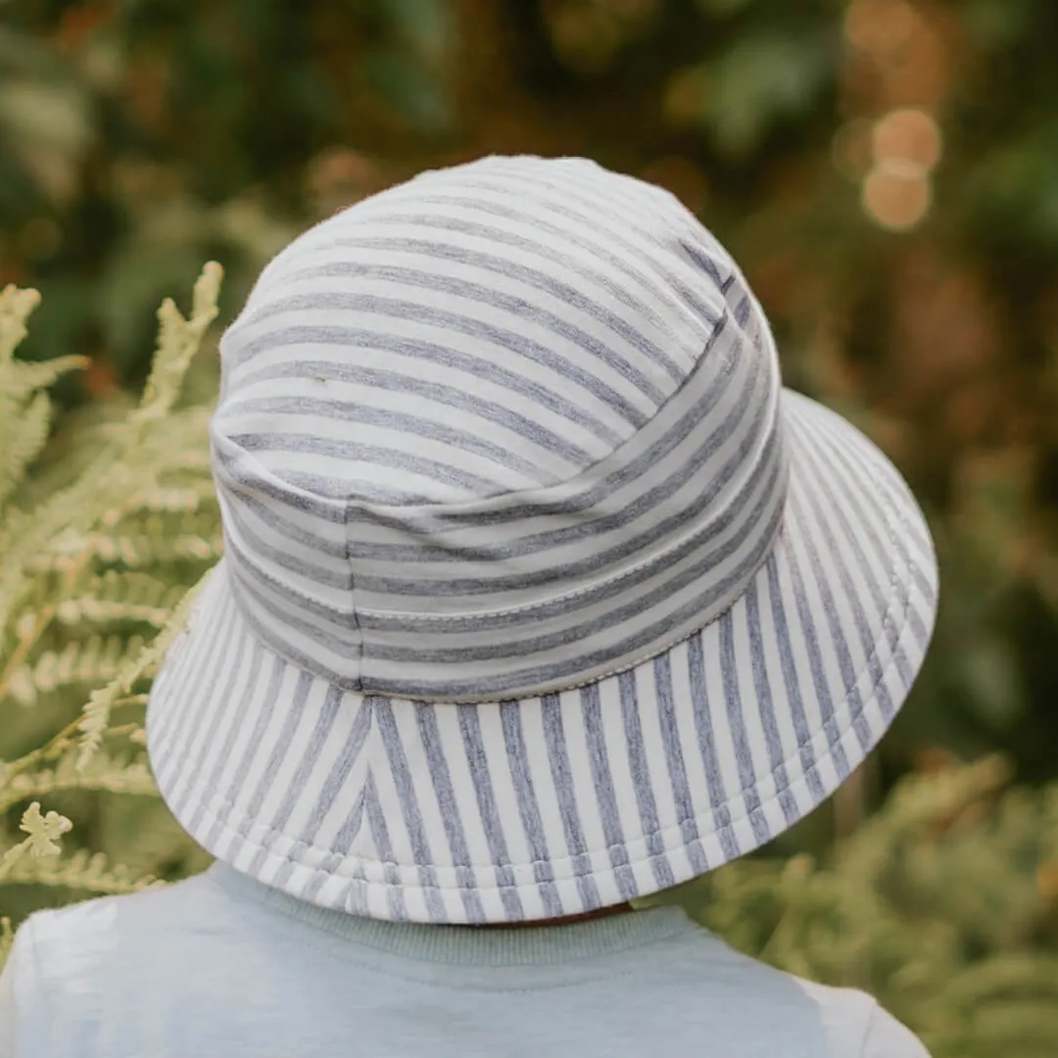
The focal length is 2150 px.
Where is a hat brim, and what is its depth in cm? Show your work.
Location: (576, 745)
Edges: (195, 835), (930, 623)
Apparent size = √((930 − 195)² + (835 − 623)²) = 765 px
Real size ≈ 24.3 cm
Depth = focal length × real size ÷ apparent size = 2150 × 24.3 ÷ 765 = 68.3 cm
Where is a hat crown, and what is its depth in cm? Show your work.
Location: (495, 433)
Edges: (228, 552), (762, 318)
Apparent size = √((762 − 228)² + (552 − 318)²) = 583 px
Real size ≈ 18.0 cm
Depth = focal length × real size ÷ apparent size = 2150 × 18.0 ÷ 583 = 66.4 cm
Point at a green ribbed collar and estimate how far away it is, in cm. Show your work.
Location: (473, 937)
Edges: (207, 874), (701, 937)
Apparent size = √((701 − 207)² + (937 − 874)²) = 498 px
Real size ≈ 15.7 cm
Depth = focal length × real size ÷ apparent size = 2150 × 15.7 ÷ 498 = 67.8 cm
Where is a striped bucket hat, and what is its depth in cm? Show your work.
Location: (528, 565)
Edges: (380, 914), (676, 206)
Apparent size = √((676 − 380)² + (914 − 206)²) = 767 px
Real size ≈ 24.0 cm
Depth = focal length × real size ÷ apparent size = 2150 × 24.0 ÷ 767 = 67.3 cm
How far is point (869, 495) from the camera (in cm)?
78.8
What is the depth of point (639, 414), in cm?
66.1
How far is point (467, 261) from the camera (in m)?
0.66
